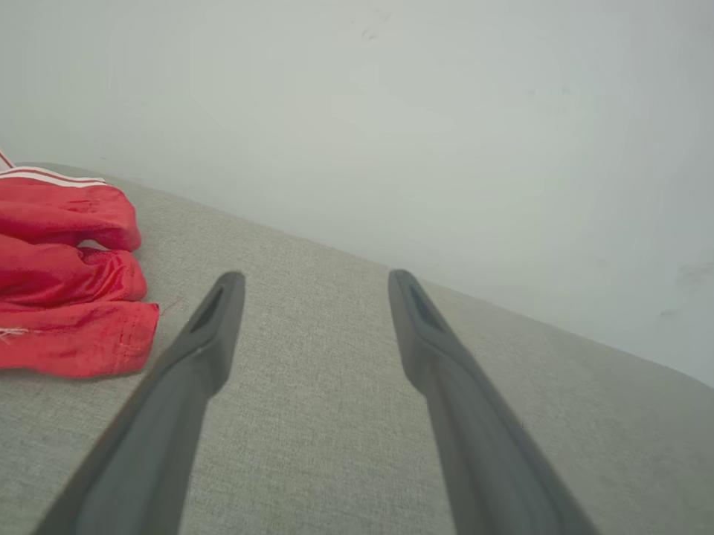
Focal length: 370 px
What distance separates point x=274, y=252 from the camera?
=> 41.8 centimeters
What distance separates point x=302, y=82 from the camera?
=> 55.5 centimeters
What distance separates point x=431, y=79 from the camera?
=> 55.4 centimeters
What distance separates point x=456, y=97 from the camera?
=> 56.7 centimeters
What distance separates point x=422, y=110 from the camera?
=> 57.5 centimeters
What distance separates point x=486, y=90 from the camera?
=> 56.2 centimeters
